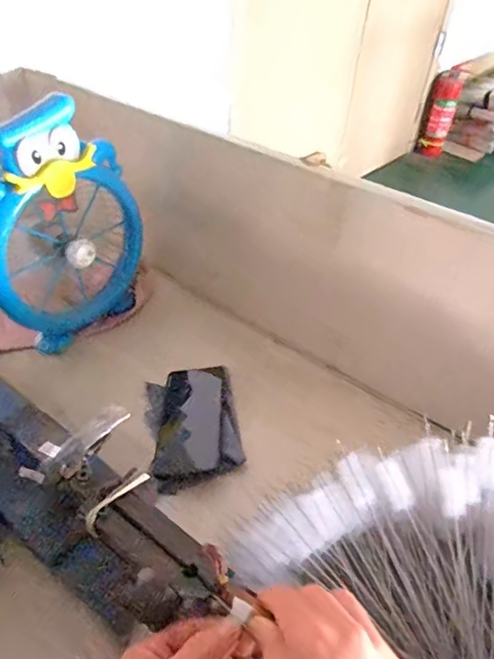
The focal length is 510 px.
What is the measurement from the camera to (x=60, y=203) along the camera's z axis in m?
0.646

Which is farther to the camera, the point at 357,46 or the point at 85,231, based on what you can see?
the point at 357,46

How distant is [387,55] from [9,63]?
1939mm

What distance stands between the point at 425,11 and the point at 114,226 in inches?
90.27

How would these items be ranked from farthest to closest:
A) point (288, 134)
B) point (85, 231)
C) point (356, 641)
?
point (288, 134) → point (85, 231) → point (356, 641)

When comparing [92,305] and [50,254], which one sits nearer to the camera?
[50,254]

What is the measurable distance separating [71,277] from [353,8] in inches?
75.37

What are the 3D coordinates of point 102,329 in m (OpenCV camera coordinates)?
(-0.214, 0.001, 0.756)

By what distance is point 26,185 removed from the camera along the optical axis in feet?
1.918

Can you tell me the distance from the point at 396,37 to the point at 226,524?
2389mm

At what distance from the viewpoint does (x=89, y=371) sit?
2.397 feet

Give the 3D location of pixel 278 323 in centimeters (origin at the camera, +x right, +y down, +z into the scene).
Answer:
(4.5, -0.8, 72.6)

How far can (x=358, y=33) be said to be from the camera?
208.9 cm

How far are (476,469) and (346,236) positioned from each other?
31.5cm

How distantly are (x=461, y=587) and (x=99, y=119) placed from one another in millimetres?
759

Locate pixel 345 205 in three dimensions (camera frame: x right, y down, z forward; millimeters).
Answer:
(115, -146, 598)

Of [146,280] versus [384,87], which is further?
[384,87]

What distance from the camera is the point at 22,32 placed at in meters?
0.854

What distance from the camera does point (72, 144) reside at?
611 mm

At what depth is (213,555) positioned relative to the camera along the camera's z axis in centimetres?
44.3

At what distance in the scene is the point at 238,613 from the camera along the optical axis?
340mm

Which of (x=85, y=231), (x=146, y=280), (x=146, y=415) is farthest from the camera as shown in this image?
(x=146, y=280)

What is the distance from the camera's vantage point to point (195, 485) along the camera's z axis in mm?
564
